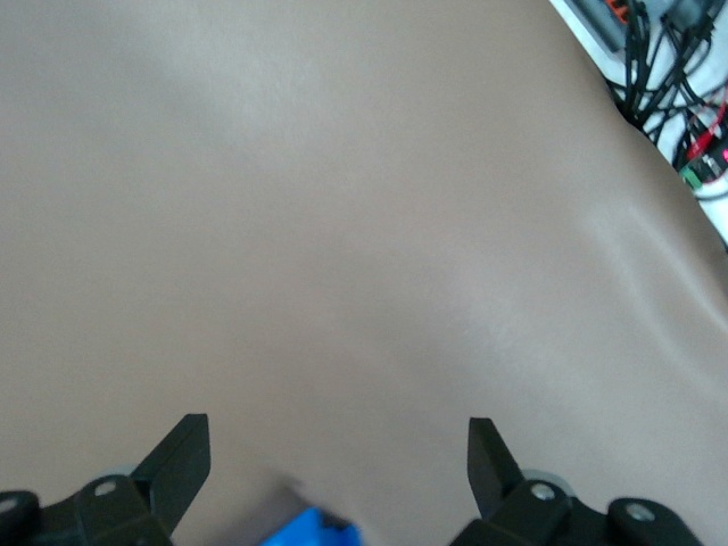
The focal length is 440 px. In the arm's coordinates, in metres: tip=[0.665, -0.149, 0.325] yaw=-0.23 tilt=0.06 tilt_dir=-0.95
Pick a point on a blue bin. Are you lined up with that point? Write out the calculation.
Blue bin: at (307, 530)
Where the gripper would land: (345, 300)
Error right in the picture: about -0.046 m
Error up in the picture: about -0.245 m
Picture right, in the arm's axes = (cos(yaw), sin(yaw)) = (cos(-0.23), sin(-0.23)) = (0.974, -0.228)
Picture up, in the arm's axes = (-sin(yaw), cos(yaw)) = (0.228, 0.974)
Move = error right * picture right + error up * picture up = -0.046 * (0.974, -0.228) + (-0.245) * (0.228, 0.974) = (-0.101, -0.228) m
New position = tip + move = (0.665, -0.149) + (-0.101, -0.228) = (0.564, -0.377) m
Distance to move = sqrt((-0.101)^2 + (-0.228)^2) = 0.249 m
Lined up (within 0.02 m)? 0.249 >= 0.02, so no
